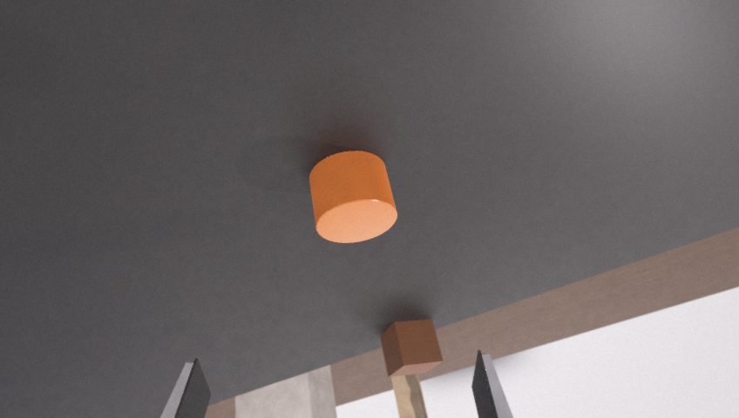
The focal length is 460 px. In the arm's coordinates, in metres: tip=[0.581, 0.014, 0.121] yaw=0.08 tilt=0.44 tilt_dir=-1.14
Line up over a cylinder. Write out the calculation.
Cylinder: pixel (351, 197)
Where the gripper would land: (310, 170)
Gap right in the image ≈ 0.013 m
Gap up in the image ≈ 0.008 m (measured in the arm's xy plane; from this camera angle, the point appears below the landing spot)
Image right, in the arm's axes = (cos(yaw), sin(yaw)) = (cos(0.08), sin(0.08)) = (0.997, 0.080)
Image up, in the arm's axes = (-sin(yaw), cos(yaw)) = (-0.080, 0.997)
Move = gap right × image right + gap up × image up = 0.013 × (0.997, 0.080) + 0.008 × (-0.080, 0.997) = (0.012, 0.009) m
New position = tip + move = (0.581, 0.014) + (0.012, 0.009) = (0.593, 0.023) m
Distance to move = √(0.012² + 0.009²) = 0.015 m
Lined up before the move (within 0.02 m)? 0.015 < 0.02, so yes
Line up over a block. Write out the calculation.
Block: pixel (410, 347)
Where the gripper would land: (310, 170)
Gap right in the image ≈ 0.047 m
Gap up in the image ≈ -0.210 m
Image right, in the arm's axes = (cos(yaw), sin(yaw)) = (cos(0.08), sin(0.08)) = (0.997, 0.080)
Image up, in the arm's axes = (-sin(yaw), cos(yaw)) = (-0.080, 0.997)
Move = gap right × image right + gap up × image up = 0.047 × (0.997, 0.080) + (-0.210) × (-0.080, 0.997) = (0.064, -0.206) m
New position = tip + move = (0.581, 0.014) + (0.064, -0.206) = (0.645, -0.192) m
Distance to move = √(0.064² + (-0.206)²) = 0.216 m
Lined up before the move (within 0.02 m)? 0.216 ≥ 0.02, so no
